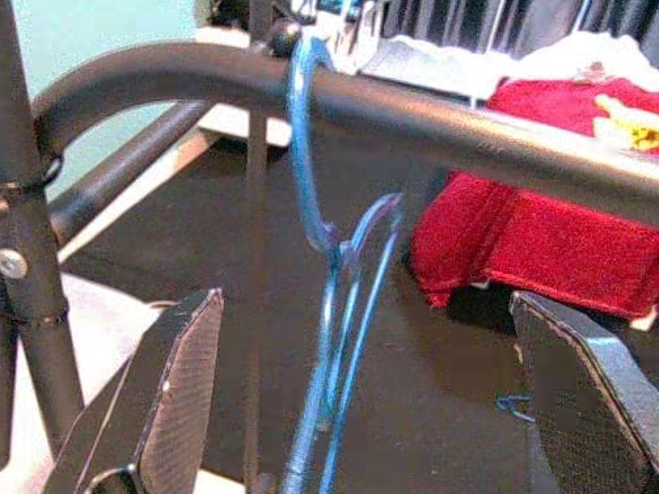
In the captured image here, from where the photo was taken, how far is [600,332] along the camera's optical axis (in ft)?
0.292

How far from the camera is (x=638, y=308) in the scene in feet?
3.812

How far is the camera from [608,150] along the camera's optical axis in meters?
0.169

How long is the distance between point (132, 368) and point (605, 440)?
7.1 cm

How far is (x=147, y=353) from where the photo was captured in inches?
3.29

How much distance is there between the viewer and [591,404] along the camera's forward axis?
0.264ft

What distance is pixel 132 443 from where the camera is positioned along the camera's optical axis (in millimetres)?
69

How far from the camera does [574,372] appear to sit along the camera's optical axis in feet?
0.280

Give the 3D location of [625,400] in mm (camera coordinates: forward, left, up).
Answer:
(76, -42, -22)

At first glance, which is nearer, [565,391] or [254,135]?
[565,391]

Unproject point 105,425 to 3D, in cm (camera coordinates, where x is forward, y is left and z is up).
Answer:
(7.3, 3.1, -2.5)

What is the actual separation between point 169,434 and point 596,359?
0.065 meters

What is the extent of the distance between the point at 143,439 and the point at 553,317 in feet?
0.230

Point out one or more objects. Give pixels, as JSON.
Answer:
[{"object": "blue hanger", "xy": [328, 323]}, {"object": "rack rail", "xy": [535, 151]}]

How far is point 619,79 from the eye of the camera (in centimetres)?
146.3
